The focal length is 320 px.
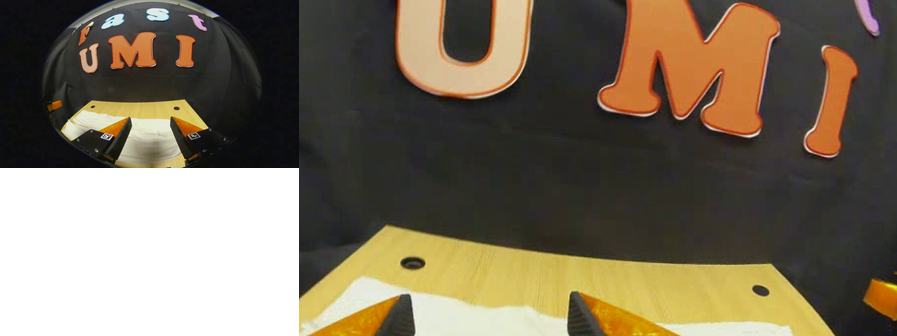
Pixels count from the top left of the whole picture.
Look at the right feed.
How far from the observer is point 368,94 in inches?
18.08

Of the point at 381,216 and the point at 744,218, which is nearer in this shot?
the point at 381,216

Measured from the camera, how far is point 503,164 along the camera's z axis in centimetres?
54.3

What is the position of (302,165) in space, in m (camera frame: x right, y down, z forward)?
(-0.622, -0.007, 0.456)

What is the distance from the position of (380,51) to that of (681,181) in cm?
63.4

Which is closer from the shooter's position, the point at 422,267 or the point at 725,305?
the point at 422,267

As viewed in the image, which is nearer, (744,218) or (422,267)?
(422,267)

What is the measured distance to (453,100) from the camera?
1.609ft

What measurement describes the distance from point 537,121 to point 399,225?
391 mm

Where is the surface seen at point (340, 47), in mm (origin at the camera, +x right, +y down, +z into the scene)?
(-469, -280, 416)

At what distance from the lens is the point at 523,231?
1.953 feet

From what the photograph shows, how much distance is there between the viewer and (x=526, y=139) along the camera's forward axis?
1.751ft

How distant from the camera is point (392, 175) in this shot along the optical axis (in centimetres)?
51.5

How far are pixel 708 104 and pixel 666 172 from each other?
0.537 ft

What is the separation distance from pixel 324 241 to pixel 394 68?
0.483 m

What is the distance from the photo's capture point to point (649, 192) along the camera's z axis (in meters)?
0.601

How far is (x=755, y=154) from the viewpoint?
602mm
